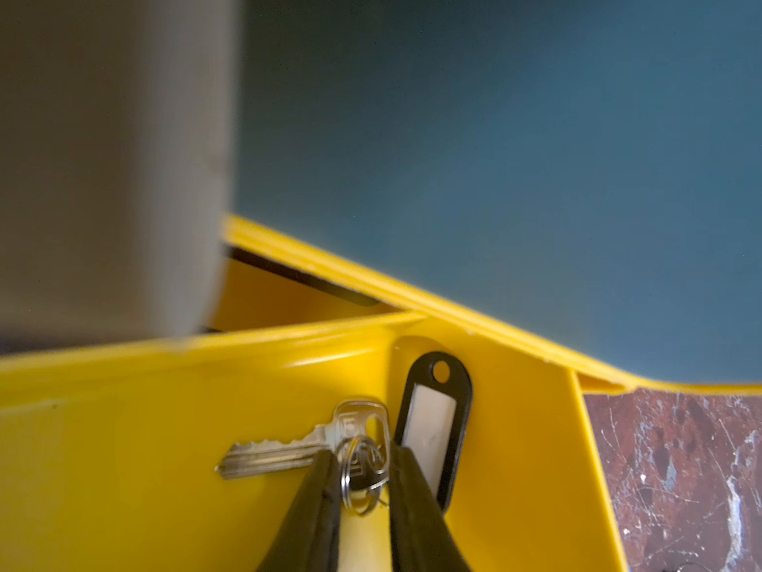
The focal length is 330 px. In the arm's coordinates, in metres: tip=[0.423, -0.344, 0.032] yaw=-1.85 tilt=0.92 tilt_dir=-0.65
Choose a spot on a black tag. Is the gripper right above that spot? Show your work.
Black tag: pixel (434, 422)
Spot straight below the gripper: (352, 459)
Gap right in the picture ~ 0.026 m
Gap up in the picture ~ 0.011 m
Picture right, in the arm's axes = (cos(yaw), sin(yaw)) = (cos(-1.85), sin(-1.85)) = (-0.276, -0.961)
Picture up, in the arm's axes = (-sin(yaw), cos(yaw)) = (0.961, -0.276)
Move = gap right * picture right + gap up * picture up = 0.026 * (-0.276, -0.961) + 0.011 * (0.961, -0.276) = (0.003, -0.028) m
Target = tip + move = (0.423, -0.344) + (0.003, -0.028) = (0.426, -0.372) m
Length of the move = sqrt(0.003**2 + (-0.028)**2) = 0.028 m
Lined up (within 0.02 m)? 0.028 >= 0.02, so no
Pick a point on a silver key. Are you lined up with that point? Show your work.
Silver key: pixel (272, 454)
Spot straight below the gripper: (352, 459)
Gap right in the picture ~ -0.024 m
Gap up in the picture ~ 0.003 m
Picture right, in the arm's axes = (cos(yaw), sin(yaw)) = (cos(-1.85), sin(-1.85)) = (-0.276, -0.961)
Picture up, in the arm's axes = (-sin(yaw), cos(yaw)) = (0.961, -0.276)
Move = gap right * picture right + gap up * picture up = -0.024 * (-0.276, -0.961) + 0.003 * (0.961, -0.276) = (0.010, 0.022) m
Target = tip + move = (0.423, -0.344) + (0.010, 0.022) = (0.433, -0.322) m
Length of the move = sqrt(0.010**2 + 0.022**2) = 0.024 m
Lined up (within 0.02 m)? 0.024 >= 0.02, so no
